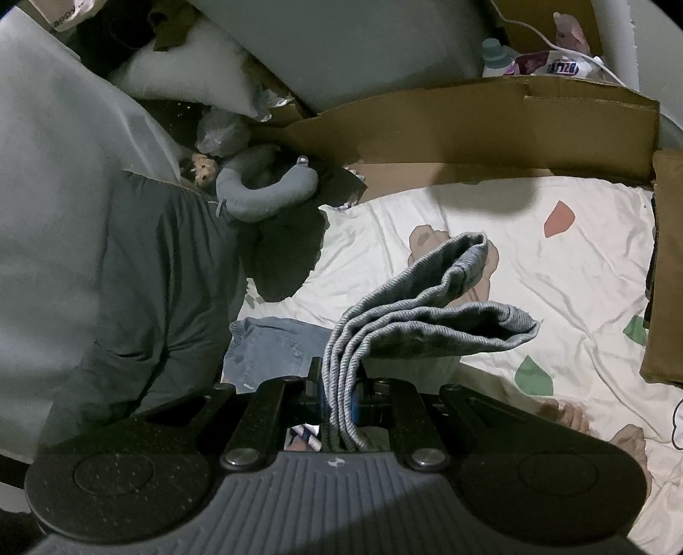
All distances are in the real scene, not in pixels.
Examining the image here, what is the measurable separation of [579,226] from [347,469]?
584 millimetres

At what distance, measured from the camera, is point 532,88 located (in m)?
0.36

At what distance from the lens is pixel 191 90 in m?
0.64

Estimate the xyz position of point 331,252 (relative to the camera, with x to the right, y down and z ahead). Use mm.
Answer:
(-25, -92, 757)

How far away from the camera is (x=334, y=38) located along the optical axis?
1.606 feet

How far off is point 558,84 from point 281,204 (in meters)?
0.67

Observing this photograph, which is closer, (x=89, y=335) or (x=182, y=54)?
(x=182, y=54)

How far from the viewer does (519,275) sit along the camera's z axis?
0.49m

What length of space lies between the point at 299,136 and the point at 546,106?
64.3cm

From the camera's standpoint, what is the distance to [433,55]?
1.512 ft

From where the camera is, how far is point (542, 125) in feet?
1.36

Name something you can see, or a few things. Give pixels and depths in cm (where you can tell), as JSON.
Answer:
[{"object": "white bedsheet", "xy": [555, 273], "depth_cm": 44.6}, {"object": "dark grey garment", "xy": [162, 278], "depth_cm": 75.9}, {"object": "grey neck pillow", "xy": [265, 192], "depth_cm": 77.2}, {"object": "grey ribbed knit garment", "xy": [427, 320]}]

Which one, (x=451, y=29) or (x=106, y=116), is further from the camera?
(x=106, y=116)

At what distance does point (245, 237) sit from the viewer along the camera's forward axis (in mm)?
843

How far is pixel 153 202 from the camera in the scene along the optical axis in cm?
74.4

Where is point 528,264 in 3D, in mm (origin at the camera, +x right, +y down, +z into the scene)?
(323, -44, 483)

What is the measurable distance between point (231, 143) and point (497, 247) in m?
0.74
